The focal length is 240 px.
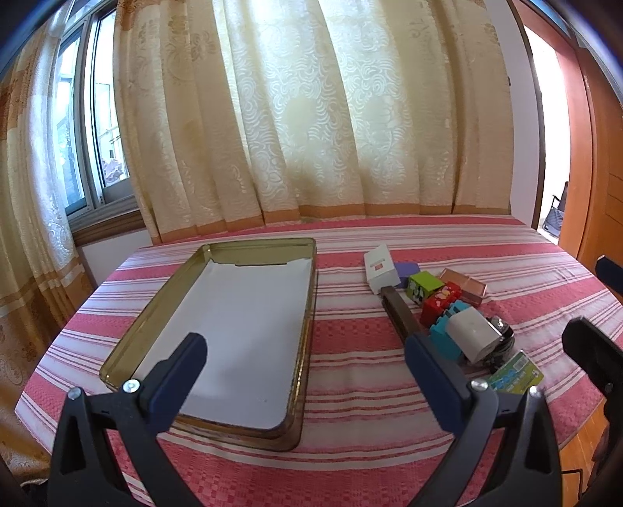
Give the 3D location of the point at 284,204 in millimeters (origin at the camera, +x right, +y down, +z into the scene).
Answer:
(-48, -145, 542)

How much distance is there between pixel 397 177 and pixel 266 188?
1.010 ft

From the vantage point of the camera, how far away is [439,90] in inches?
14.85

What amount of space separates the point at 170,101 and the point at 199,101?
74 mm

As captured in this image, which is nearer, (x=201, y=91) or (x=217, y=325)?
(x=217, y=325)

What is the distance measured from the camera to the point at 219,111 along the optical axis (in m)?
0.411

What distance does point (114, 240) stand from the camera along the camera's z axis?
61.8 centimetres

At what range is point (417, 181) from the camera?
513 mm

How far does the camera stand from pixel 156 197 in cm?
50.9

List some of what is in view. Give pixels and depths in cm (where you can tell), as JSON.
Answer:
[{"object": "gold tin tray", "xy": [203, 273], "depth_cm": 37.6}, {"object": "window", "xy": [90, 129]}]

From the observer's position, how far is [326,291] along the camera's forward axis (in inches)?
12.91

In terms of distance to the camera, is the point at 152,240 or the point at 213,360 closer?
the point at 213,360

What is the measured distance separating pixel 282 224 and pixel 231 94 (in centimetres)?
33.6

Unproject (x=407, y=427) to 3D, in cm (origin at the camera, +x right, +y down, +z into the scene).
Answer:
(8.4, 13.1, 14.9)

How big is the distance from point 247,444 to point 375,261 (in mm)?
273

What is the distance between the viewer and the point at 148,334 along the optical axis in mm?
238

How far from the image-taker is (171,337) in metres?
0.254

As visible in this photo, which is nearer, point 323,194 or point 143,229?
point 323,194
